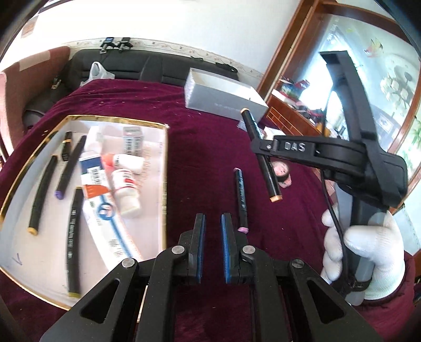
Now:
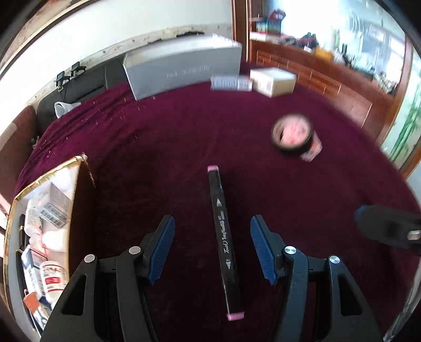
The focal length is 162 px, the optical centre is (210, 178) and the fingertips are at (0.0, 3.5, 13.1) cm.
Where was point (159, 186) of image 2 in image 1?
[205, 166]
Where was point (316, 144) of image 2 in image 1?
[288, 180]
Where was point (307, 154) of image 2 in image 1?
[282, 183]
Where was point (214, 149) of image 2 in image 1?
[236, 161]
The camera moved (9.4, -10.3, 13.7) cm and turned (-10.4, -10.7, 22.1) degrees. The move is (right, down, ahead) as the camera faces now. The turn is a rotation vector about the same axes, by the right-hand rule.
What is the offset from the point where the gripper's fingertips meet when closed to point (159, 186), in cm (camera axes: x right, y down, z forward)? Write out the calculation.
Same point in image 1: (205, 166)
Lens distortion: small
Corrected for the turn = (205, 166) rotated by (10.4, 10.7, -22.1) degrees = (225, 133)
Shift in x = 225 − 159 = 66 px
Pixels from centre = 225 − 210 = 15 px
Depth = (focal length × move right − pixels from centre × move ahead) ÷ shift = (162 × 9.4 − 15 × 13.7) ÷ 66 = (1522.8 − 205.5) ÷ 66 = 1317.3 ÷ 66 = 20.0 cm
Right of the camera ≈ -6.5 cm
Down from the camera ≈ 1.0 cm
Offset = (right, down, depth) − fingertips = (-6.5, 1.0, 20.0) − (0.0, 3.5, 13.1) = (-6.5, -2.5, 6.9) cm
Is that point where the fingertips would close? no
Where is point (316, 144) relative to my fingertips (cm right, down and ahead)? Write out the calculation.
Same point in image 1: (288, 180)
Lens distortion: large, but it mostly cancels out here
Corrected for the turn = (288, 180) rotated by (10.4, 10.7, -22.1) degrees = (320, 109)
Shift in y = 109 − 144 = -35 px
Pixels from centre = 109 − 178 = -69 px
Depth = (focal length × move down − pixels from centre × move ahead) ÷ shift = (162 × (-10.3) − (-69) × 13.7) ÷ (-35) = (-1668.6 − (-945.3)) ÷ (-35) = -723.3 ÷ (-35) = 20.7 cm
Right of the camera ≈ 16.1 cm
Down from the camera ≈ -5.3 cm
Offset = (right, down, depth) − fingertips = (16.1, -5.3, 20.7) − (0.0, 3.5, 13.1) = (16.1, -8.8, 7.6) cm
Is that point where the fingertips would close? no
